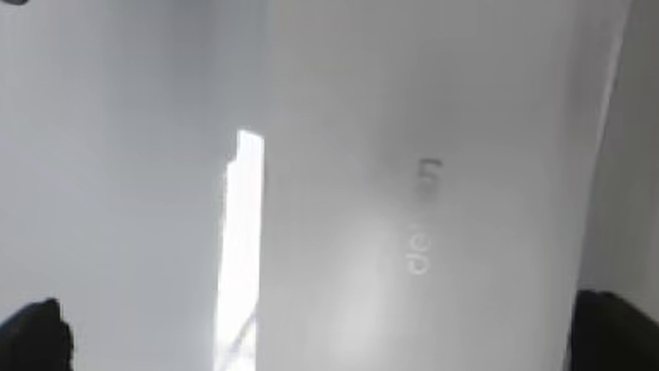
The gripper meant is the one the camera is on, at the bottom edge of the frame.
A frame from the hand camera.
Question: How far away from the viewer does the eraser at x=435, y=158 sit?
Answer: around 0.166 meters

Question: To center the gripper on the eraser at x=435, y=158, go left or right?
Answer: right

